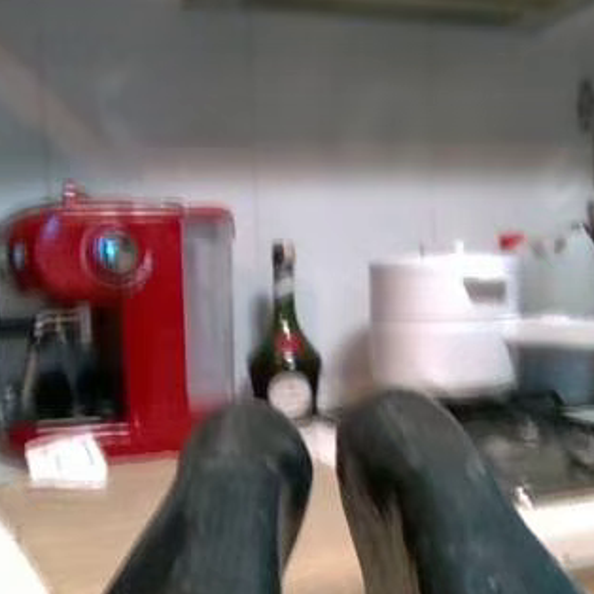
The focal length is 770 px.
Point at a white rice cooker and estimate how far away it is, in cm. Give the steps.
Location: (447, 322)
Edges: (514, 256), (514, 386)
Apparent size = 386 - 256 = 130 px
Actual size ≈ 14.5 cm
Distance from the camera = focal length * actual size / apparent size = 770 * 14.5 / 130 = 85.9 cm
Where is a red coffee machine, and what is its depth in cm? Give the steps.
Location: (127, 360)
Edges: (102, 199), (102, 443)
Apparent size = 443 - 199 = 244 px
Actual size ≈ 23.6 cm
Distance from the camera = focal length * actual size / apparent size = 770 * 23.6 / 244 = 74.5 cm
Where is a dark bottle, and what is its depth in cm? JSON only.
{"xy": [282, 367], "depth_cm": 90.2}
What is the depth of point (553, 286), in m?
0.959
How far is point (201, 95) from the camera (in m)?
0.935
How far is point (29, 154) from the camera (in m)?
0.887
